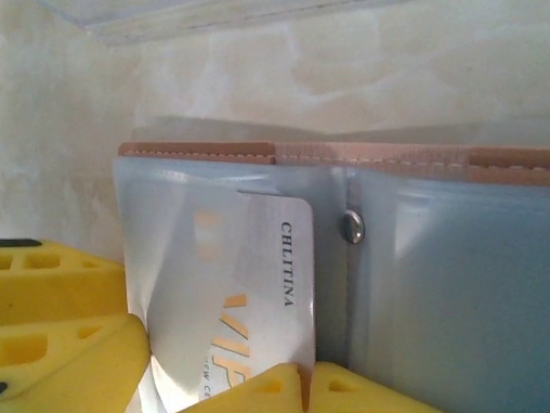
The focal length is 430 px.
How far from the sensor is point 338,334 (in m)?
0.088

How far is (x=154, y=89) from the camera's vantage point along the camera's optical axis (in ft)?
0.406

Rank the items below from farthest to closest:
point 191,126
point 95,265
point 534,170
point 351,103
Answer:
point 95,265 → point 191,126 → point 351,103 → point 534,170

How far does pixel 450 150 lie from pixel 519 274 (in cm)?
2.3

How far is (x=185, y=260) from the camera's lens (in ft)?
0.343

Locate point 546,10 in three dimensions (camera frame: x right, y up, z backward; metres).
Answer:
(0.039, 0.029, -0.061)

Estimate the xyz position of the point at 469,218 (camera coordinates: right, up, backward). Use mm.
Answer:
(32, -2, -68)

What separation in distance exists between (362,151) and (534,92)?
3.1 cm

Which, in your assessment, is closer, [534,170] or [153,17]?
[534,170]

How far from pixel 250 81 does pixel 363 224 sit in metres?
0.043

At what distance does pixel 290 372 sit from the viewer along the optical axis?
3.26 inches

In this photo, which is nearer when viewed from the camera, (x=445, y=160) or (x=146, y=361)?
(x=445, y=160)

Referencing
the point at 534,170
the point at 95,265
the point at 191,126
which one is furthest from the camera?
the point at 95,265

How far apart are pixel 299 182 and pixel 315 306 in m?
0.026

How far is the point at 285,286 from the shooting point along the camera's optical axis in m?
0.087

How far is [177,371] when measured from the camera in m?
0.114

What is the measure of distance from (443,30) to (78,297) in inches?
4.76

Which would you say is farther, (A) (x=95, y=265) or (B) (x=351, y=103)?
(A) (x=95, y=265)

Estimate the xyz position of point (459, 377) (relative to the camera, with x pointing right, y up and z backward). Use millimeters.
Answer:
(33, -31, -73)

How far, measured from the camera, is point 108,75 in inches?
5.42

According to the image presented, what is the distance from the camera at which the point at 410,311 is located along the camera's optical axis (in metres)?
0.076

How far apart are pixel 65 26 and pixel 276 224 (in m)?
0.116

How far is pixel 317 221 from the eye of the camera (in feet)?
0.276
